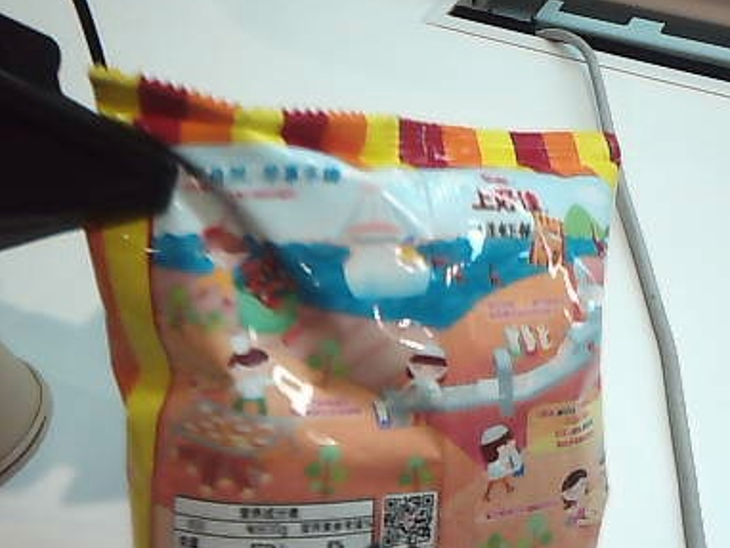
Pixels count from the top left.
bag pixel: (371, 386)
